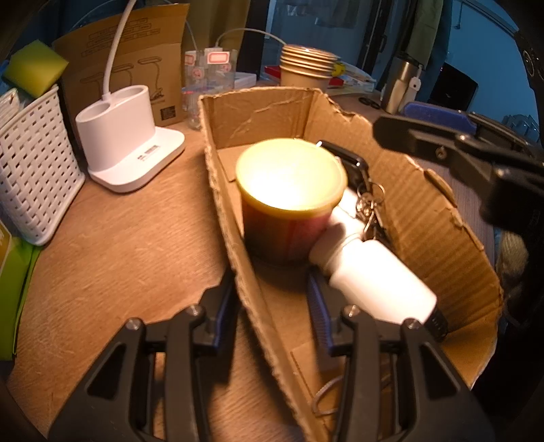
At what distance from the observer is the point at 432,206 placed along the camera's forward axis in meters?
0.107

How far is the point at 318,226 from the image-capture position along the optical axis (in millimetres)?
101

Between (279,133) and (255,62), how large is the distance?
1.374 ft

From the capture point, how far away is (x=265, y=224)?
0.322 ft

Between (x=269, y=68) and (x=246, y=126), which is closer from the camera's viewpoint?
(x=246, y=126)

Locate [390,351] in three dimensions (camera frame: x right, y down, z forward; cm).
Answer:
(5.0, 5.4, 6.3)

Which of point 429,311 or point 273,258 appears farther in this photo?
point 273,258

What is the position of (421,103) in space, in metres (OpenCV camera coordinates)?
(0.114, -0.088, 0.108)

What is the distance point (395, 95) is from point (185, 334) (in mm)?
549

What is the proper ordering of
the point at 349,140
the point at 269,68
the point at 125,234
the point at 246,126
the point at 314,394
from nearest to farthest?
the point at 314,394
the point at 125,234
the point at 349,140
the point at 246,126
the point at 269,68

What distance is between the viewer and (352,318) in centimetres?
7.2

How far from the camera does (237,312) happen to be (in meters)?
0.111

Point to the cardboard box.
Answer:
[425, 211]

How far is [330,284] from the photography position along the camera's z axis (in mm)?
108

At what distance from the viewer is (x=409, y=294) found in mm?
81

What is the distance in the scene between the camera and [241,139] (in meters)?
0.208

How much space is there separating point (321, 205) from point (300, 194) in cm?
1.0

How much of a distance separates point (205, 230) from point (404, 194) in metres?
0.148
